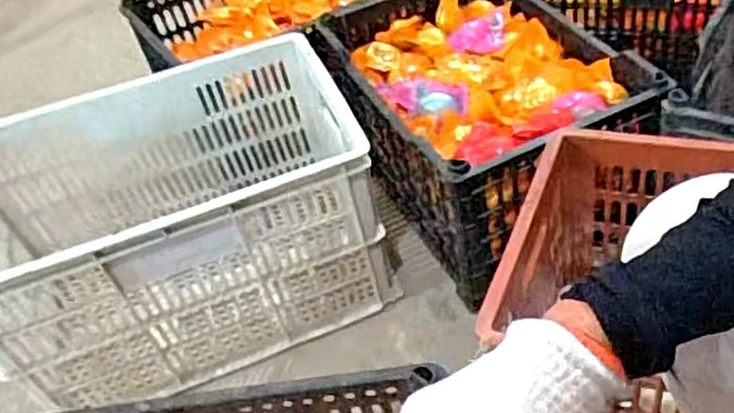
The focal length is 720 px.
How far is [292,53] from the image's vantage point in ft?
3.389

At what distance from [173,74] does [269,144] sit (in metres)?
0.171

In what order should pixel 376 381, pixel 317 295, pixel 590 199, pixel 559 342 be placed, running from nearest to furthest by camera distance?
pixel 559 342 < pixel 376 381 < pixel 590 199 < pixel 317 295

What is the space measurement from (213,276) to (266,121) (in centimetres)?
31.2

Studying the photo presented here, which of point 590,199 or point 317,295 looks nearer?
point 590,199

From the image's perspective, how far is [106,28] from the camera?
1689 millimetres

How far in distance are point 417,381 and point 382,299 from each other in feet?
1.245

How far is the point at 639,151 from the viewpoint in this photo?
0.755 metres

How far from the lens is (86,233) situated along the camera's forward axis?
3.587ft

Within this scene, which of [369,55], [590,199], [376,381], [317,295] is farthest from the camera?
[369,55]

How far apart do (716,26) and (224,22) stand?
0.774 metres

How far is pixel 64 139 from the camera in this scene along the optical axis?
40.19 inches

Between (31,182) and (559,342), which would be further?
(31,182)

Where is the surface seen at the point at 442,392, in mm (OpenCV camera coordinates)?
(37, 89, 337)

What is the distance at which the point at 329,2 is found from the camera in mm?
1227

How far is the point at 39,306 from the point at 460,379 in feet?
1.989

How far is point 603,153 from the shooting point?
774mm

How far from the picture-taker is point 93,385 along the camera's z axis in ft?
2.957

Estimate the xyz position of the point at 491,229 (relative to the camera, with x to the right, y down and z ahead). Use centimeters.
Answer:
(15.3, 2.8, 86.2)

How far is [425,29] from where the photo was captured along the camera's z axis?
110.3cm

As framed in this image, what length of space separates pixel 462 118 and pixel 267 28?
0.407 meters

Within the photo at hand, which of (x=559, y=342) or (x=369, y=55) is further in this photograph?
(x=369, y=55)

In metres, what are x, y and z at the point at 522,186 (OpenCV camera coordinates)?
(0.188, -0.024, 0.845)
